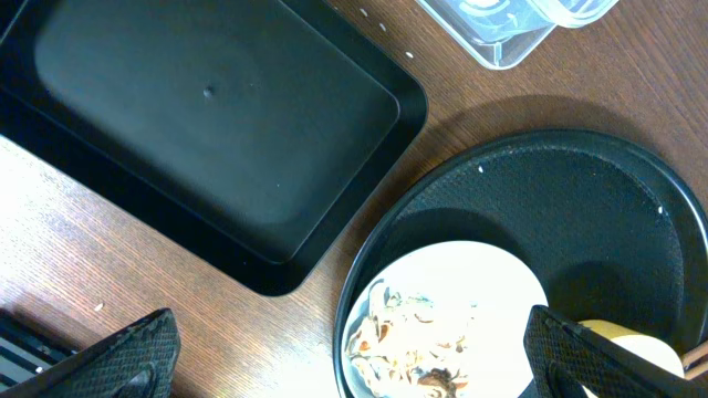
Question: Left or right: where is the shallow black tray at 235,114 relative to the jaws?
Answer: left

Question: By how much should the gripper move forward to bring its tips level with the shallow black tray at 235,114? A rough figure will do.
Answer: 8 in

